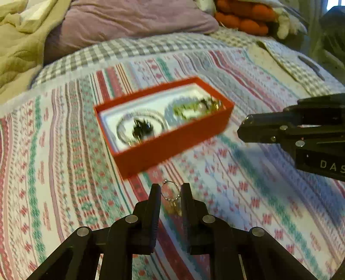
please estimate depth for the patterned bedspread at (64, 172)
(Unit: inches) Depth: 7.5 in.
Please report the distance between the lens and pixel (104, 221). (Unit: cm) It's 16.1 cm away.
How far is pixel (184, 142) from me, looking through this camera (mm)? Pixel (184, 142) sits about 217 mm away.
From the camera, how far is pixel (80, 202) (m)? The depth is 0.169 m.
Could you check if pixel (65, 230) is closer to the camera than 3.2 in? No.
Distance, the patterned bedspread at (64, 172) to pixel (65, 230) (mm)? Straight line: 88 mm.
